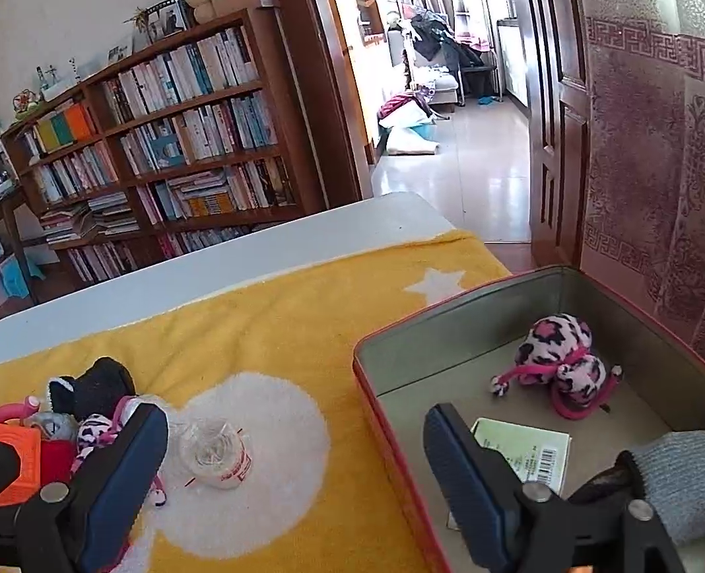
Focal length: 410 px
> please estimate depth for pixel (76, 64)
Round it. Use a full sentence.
Along the camera's viewing axis, pixel (76, 64) is 139 centimeters out.
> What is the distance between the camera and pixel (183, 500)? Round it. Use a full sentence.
The distance from the camera to pixel (183, 500) comes out to 22 centimeters.
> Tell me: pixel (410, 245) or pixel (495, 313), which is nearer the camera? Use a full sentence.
Comparing pixel (410, 245) with pixel (495, 313), the nearer to the camera is pixel (495, 313).
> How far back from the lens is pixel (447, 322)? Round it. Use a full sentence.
Measured from the camera, pixel (447, 322) is 26 centimeters away.
